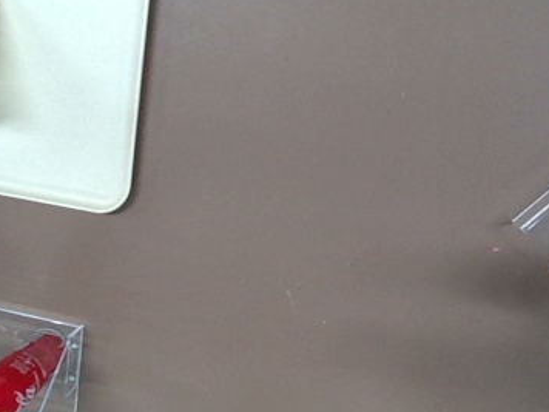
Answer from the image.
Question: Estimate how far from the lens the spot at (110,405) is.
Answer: Approx. 671 mm.

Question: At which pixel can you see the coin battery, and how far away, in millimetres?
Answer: Not in the image.

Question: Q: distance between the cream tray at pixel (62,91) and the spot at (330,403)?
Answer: Approx. 420 mm.

